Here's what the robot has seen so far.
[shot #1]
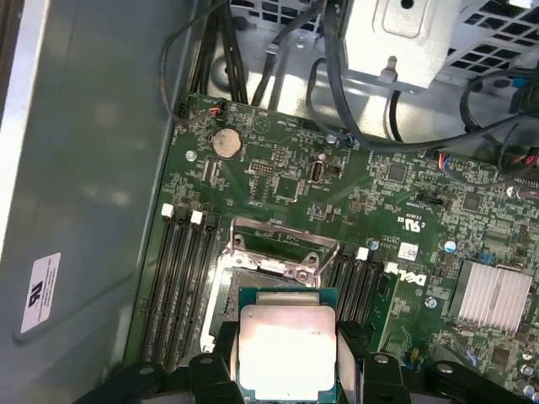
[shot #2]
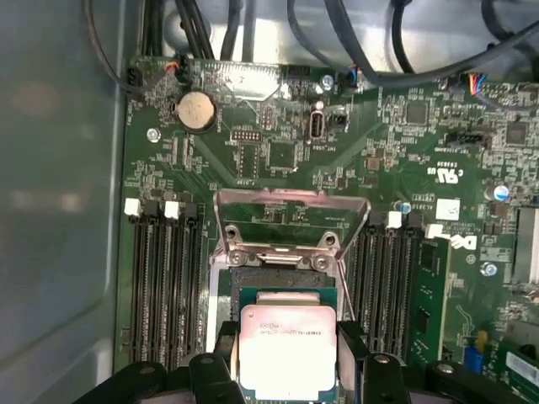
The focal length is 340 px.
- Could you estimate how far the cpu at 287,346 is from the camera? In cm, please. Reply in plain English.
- I'd say 14.9 centimetres.
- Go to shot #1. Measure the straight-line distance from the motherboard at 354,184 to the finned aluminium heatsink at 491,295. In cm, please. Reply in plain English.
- I get 12.4 centimetres.
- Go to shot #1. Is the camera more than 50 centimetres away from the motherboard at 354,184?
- no
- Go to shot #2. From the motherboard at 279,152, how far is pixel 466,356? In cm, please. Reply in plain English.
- It comes to 16.0 centimetres.
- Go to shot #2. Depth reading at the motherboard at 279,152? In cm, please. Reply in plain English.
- Around 18.8 centimetres.
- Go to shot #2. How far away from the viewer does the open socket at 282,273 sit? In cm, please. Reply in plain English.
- Roughly 18.6 centimetres.
